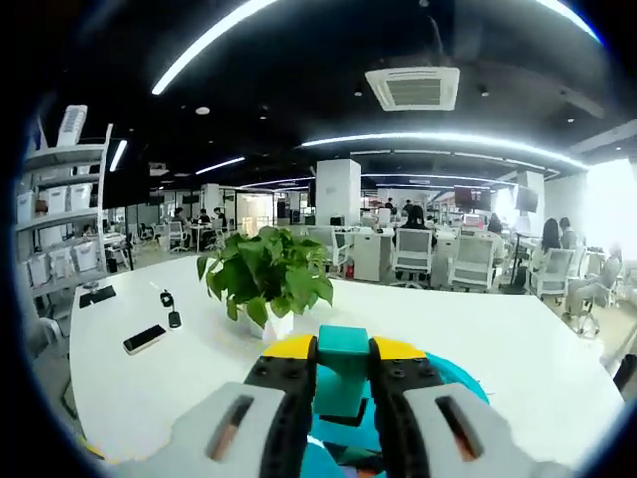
Checking the spot at (x=334, y=95) against the plant seen at (x=263, y=279), the farther from the camera turns out to be the spot at (x=334, y=95).
Seen from the camera, the spot at (x=229, y=324) lies at a depth of 0.58 meters.
The distance from the camera to the spot at (x=272, y=269) is 0.47 meters.
The distance from the camera to the spot at (x=436, y=155) comes out to 4.54 meters.
By my estimate, the spot at (x=360, y=98) is 2.33 meters from the camera.
